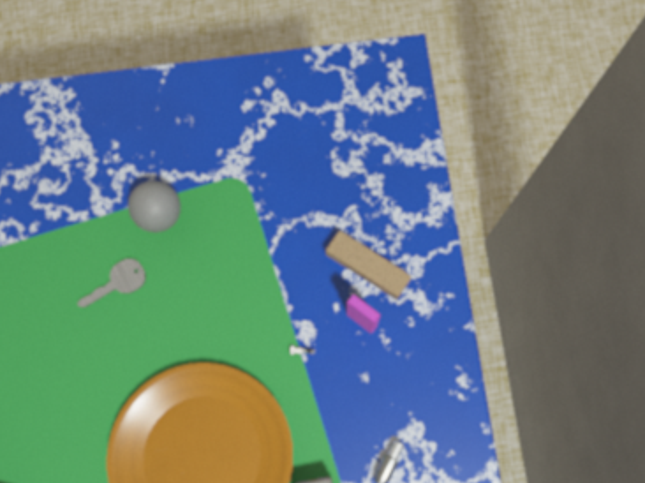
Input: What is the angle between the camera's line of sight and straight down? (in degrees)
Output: 16°
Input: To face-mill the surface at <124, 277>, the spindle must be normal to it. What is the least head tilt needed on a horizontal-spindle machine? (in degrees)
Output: 90°
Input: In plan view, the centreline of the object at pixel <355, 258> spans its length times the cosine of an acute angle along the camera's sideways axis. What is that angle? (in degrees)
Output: 34°
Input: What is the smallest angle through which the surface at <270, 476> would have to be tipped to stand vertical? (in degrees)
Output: 71°
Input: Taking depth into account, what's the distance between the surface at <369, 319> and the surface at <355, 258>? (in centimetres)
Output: 6.6 cm
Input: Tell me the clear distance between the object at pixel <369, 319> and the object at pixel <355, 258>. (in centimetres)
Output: 2.5 cm
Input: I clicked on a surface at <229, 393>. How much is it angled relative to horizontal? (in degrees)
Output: 17°
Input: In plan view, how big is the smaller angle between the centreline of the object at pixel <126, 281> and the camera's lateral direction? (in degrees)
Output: 32°
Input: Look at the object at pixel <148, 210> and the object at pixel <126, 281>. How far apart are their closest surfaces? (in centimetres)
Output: 2.7 cm
